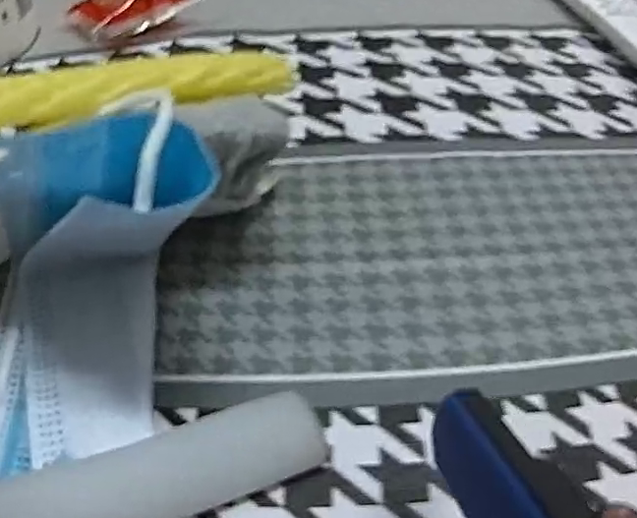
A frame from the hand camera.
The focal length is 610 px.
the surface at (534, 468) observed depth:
90mm
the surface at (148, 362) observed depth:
168mm
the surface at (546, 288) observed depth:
192mm
